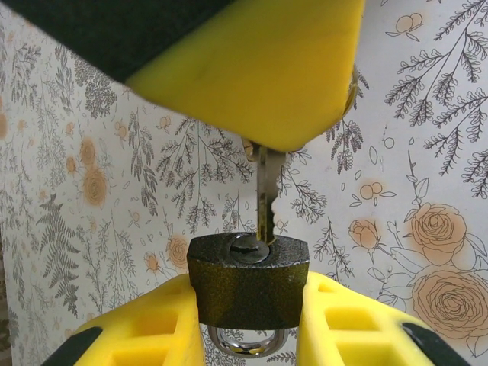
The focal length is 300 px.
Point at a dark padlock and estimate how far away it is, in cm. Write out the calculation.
Position in the image: (248, 282)
Opposite edges: (191, 281), (306, 281)
Size in the image = 306 - 191 = 115 px
Real size ~ 3.1 cm
Depth = focal length * real size / size in the image = 300 * 3.1 / 115 = 8.1 cm
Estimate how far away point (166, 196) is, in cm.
27.4
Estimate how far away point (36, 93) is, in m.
0.406
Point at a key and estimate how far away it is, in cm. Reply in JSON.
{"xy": [270, 159], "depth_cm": 6.7}
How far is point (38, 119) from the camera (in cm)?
40.3
